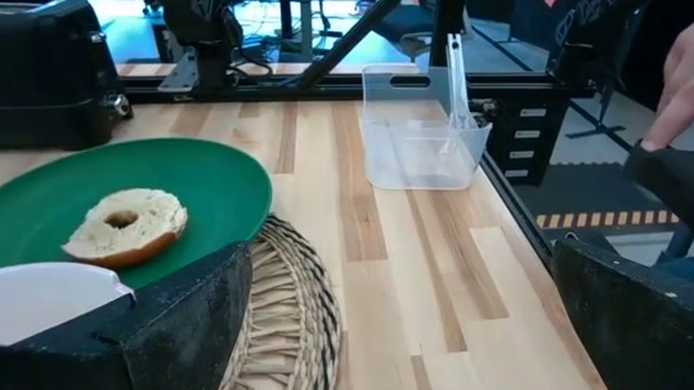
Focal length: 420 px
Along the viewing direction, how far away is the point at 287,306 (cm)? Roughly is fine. Approximately 34 cm.
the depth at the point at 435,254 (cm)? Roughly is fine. Approximately 39 cm.
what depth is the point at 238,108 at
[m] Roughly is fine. Approximately 0.65 m.
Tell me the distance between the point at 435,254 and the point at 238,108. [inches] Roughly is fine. Approximately 16 in.
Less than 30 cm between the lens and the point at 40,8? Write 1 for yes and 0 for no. 0
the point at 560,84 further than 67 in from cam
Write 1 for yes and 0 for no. 0
